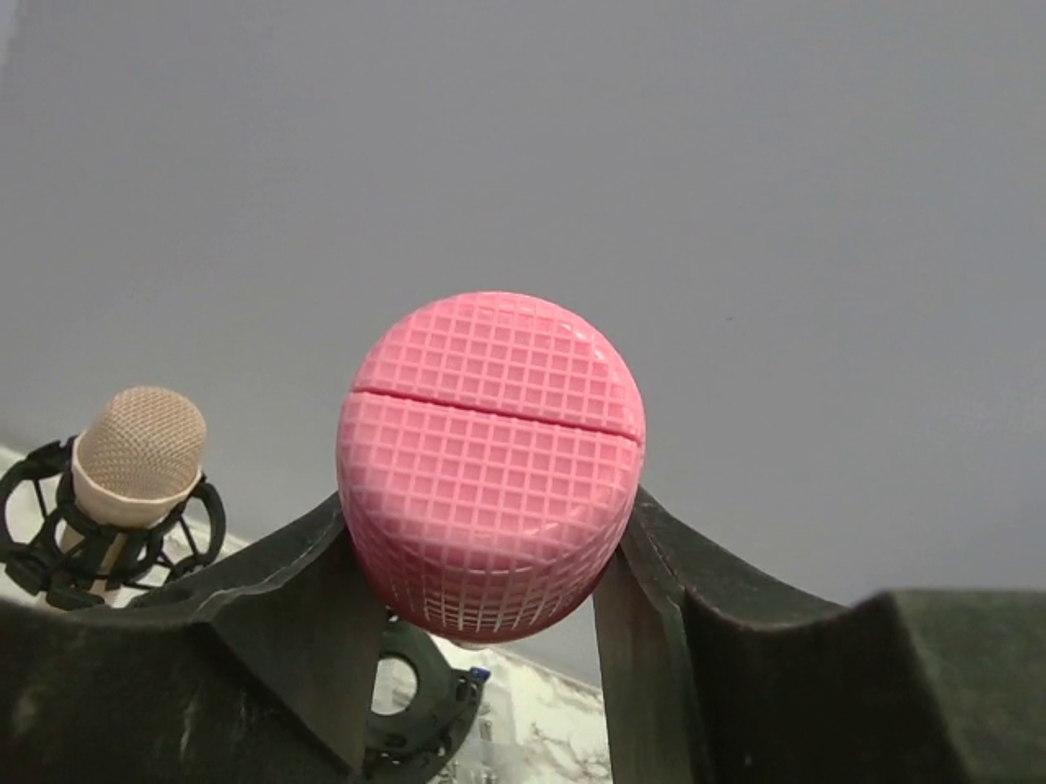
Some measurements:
Does the beige microphone miss out on being the more distant of it and the mic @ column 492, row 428 from the lens?
No.
To crop this photo so the beige microphone stays in but the mic is cut off, which side should I trim from, left or right?
Right.
If the camera rolled a half turn around its lens axis, which side of the image would the beige microphone be on, left or right?
Right.
If a flash went off at the camera, which object would its light reach first, the mic or the beige microphone?
The mic.
